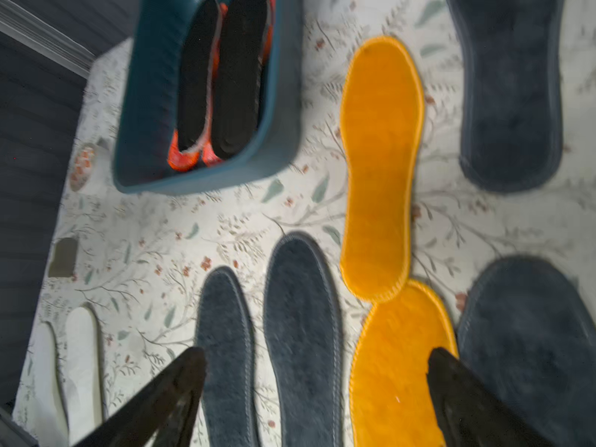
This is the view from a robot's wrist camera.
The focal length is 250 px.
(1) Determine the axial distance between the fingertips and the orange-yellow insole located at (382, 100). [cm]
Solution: Roughly 19.9 centimeters.
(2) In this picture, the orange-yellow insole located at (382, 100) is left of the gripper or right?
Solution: I'd say right.
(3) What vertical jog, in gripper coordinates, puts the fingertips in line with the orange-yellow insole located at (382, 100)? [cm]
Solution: Go 7.6 centimeters up.
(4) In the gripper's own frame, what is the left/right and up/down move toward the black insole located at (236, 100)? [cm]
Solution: Move 10.0 centimeters left and 7.3 centimeters up.
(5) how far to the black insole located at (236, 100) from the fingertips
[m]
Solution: Around 0.292 meters, I'd say.
